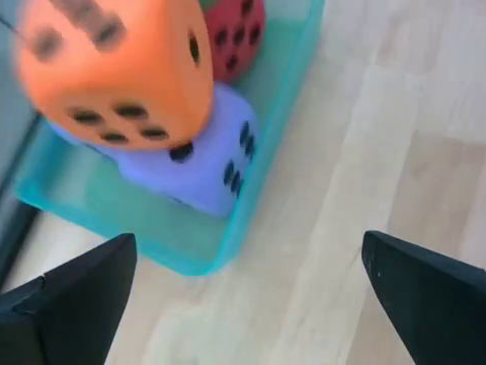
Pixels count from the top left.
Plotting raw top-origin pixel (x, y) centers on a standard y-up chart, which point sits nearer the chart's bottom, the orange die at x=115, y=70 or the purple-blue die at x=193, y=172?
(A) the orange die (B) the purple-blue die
A
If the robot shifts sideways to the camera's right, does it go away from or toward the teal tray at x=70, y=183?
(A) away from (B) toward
A
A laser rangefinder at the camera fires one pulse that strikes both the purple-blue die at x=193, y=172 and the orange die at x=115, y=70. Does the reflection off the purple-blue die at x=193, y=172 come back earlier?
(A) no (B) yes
A
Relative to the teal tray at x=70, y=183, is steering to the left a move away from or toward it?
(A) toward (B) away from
A
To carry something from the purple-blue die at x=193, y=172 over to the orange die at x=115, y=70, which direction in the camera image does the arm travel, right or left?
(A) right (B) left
B
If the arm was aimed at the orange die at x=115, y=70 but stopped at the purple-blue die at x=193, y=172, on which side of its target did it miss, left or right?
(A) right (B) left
A
